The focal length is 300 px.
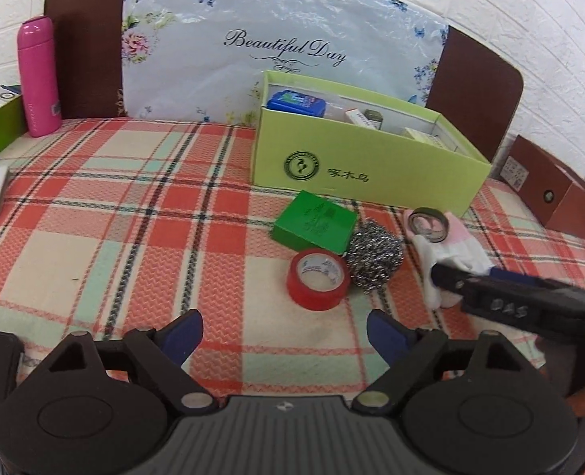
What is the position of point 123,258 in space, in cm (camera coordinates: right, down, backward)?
(-13.3, 1.7, -21.0)

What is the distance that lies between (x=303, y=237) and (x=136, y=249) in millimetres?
139

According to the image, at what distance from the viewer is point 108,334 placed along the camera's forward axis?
0.536 ft

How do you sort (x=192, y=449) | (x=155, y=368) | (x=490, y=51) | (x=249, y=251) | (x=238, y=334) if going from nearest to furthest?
(x=192, y=449) → (x=155, y=368) → (x=238, y=334) → (x=249, y=251) → (x=490, y=51)

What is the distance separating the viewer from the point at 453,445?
41 millimetres

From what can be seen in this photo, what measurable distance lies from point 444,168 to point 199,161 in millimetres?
277

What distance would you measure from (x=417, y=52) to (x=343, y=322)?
41.2 cm

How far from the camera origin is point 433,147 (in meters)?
0.279

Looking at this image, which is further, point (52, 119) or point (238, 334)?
point (52, 119)

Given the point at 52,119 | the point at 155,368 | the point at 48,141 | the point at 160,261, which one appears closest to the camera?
the point at 155,368

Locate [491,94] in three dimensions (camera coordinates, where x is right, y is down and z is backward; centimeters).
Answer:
(36.6, -26.2, -41.1)

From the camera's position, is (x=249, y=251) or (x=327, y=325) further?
(x=249, y=251)

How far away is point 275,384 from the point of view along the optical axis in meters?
0.169

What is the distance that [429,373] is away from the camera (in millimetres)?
74

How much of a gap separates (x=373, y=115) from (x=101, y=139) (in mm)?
382

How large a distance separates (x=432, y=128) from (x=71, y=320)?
516 mm

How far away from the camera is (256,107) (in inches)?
16.72

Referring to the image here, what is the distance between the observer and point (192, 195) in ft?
0.918

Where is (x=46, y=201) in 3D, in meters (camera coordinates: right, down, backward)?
(-0.252, -0.038, -0.228)

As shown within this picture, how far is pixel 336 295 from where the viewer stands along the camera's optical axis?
21.1cm

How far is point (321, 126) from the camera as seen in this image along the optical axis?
0.865ft

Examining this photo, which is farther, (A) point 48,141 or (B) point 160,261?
(A) point 48,141

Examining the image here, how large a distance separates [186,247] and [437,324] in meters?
0.221
